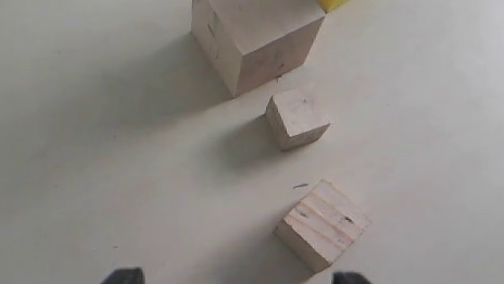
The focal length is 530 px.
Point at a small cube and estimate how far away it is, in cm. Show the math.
Pixel: (323, 224)
Endpoints: (296, 253), (348, 200)
Size in the image = √((348 - 296)² + (253 - 200)²) = 74 px
True size ≈ 6.0 cm
Distance from the camera = focal length · true size / size in the image = 530 · 6.0 / 74 = 43.0 cm
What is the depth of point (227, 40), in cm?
42.3
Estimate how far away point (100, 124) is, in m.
0.464
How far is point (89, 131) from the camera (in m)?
0.462
